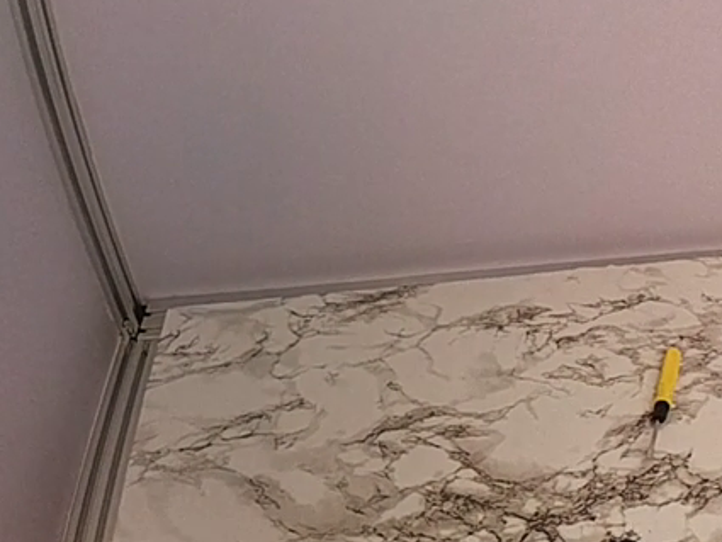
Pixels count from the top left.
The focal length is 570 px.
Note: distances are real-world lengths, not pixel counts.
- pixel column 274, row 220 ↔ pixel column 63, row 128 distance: 0.254 m.
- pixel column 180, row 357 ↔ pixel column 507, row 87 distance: 0.444 m.
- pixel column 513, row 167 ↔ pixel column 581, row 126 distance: 0.090 m.
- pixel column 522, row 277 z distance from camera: 0.655 m.
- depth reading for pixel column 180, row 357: 0.587 m.
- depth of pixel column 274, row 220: 0.636 m.
